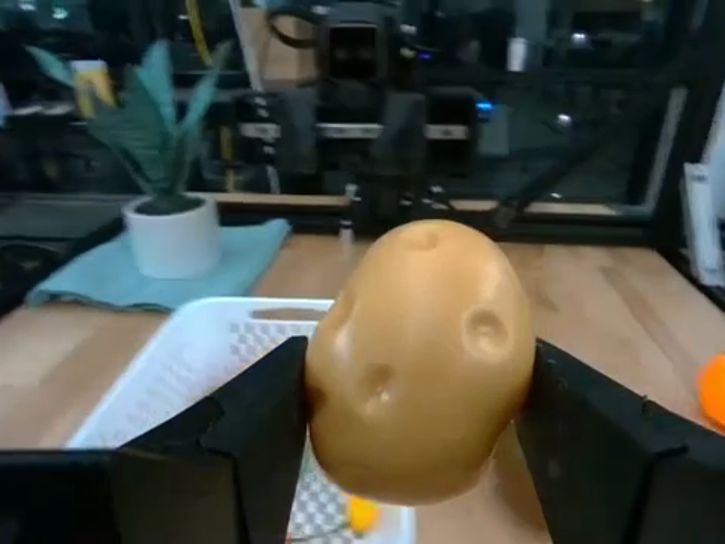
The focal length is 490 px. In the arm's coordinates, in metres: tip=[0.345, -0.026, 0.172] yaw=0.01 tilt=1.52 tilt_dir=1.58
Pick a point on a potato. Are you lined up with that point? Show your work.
Potato: pixel (420, 358)
Spot straight below the gripper: (413, 362)
Gap right in the image ≈ -0.001 m
Gap up in the image ≈ -0.024 m
Image right, in the arm's axes = (cos(yaw), sin(yaw)) = (cos(0.01), sin(0.01)) = (1.000, 0.010)
Image up, in the arm's axes = (-sin(yaw), cos(yaw)) = (-0.010, 1.000)
Move = gap right × image right + gap up × image up = -0.001 × (1.000, 0.010) + (-0.024) × (-0.010, 1.000) = (-0.001, -0.024) m
New position = tip + move = (0.345, -0.026) + (-0.001, -0.024) = (0.344, -0.050) m
Distance to move = √((-0.001)² + (-0.024)²) = 0.024 m
Lined up (within 0.02 m)? 0.024 ≥ 0.02, so no
